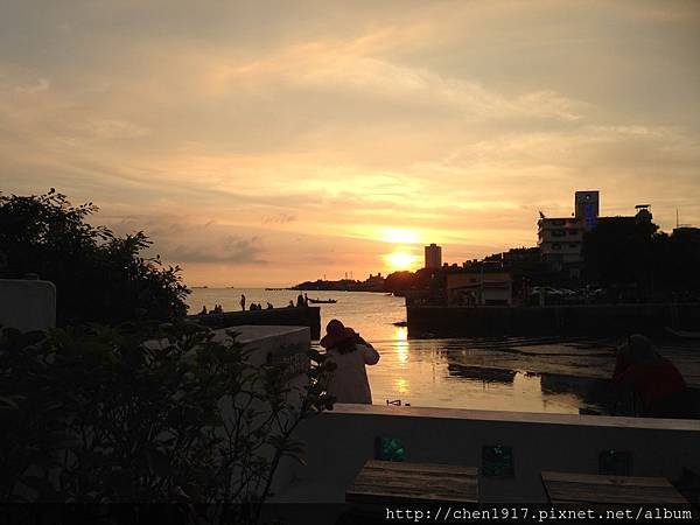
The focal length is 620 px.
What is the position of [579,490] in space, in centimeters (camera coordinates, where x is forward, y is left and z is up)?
(264, -98, -97)

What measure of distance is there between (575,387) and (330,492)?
1636cm

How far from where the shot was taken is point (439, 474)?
2.98 meters

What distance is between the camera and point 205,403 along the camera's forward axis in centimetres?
215

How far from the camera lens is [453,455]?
13.6 feet

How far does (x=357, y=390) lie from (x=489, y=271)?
76.4m

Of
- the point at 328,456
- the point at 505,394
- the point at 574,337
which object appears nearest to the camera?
the point at 328,456

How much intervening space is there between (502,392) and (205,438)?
17.4 metres

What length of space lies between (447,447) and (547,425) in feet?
2.20

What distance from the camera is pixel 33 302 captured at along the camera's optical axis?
244 cm

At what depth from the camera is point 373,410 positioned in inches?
175

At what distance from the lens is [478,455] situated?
4113mm

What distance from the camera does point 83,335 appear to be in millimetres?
2184

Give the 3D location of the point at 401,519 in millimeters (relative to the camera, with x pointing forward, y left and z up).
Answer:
(2662, -223, -1107)

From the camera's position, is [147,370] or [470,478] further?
[470,478]

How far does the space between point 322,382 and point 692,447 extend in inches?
94.6

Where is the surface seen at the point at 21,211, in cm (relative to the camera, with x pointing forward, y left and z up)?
(679, 361, 56)

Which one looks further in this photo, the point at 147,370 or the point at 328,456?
the point at 328,456

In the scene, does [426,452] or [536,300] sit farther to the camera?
[536,300]

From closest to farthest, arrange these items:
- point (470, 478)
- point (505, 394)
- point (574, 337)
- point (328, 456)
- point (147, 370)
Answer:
point (147, 370) → point (470, 478) → point (328, 456) → point (505, 394) → point (574, 337)

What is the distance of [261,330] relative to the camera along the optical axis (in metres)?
4.69

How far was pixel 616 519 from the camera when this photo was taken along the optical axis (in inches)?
92.9

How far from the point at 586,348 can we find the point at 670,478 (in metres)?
37.3
